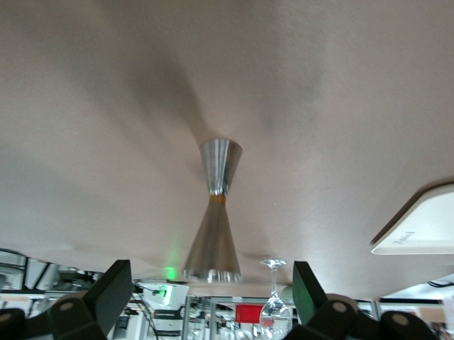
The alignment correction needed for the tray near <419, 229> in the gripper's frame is 31.6 cm right and 5.3 cm down.
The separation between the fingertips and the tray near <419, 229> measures 42.0 cm.
